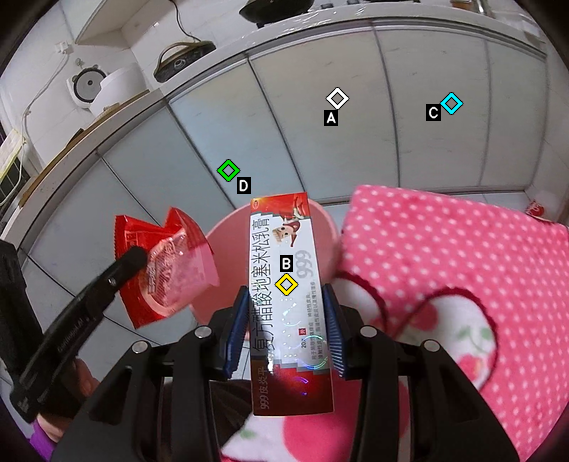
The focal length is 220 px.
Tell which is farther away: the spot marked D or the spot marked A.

spot marked D

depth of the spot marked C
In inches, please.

18.1

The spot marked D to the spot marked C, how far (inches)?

35.9

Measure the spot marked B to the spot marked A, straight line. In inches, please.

26.3

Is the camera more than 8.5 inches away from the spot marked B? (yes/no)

no

